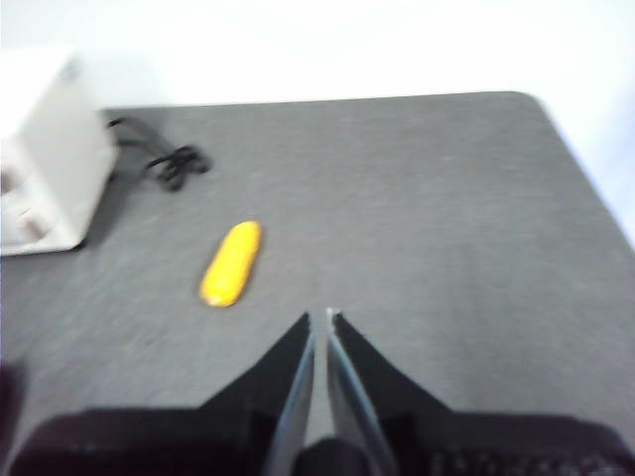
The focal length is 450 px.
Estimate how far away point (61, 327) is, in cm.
53.6
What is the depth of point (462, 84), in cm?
87.3
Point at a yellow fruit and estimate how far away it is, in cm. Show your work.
Location: (225, 277)
Opposite edges: (217, 255), (250, 271)
Size in pixels = √((250 - 217)² + (271 - 255)²) = 37 px
Physical size ≈ 4.6 cm
Distance from the camera = focal length · physical size / size in pixels = 450 · 4.6 / 37 = 55.9 cm
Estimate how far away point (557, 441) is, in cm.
5.3
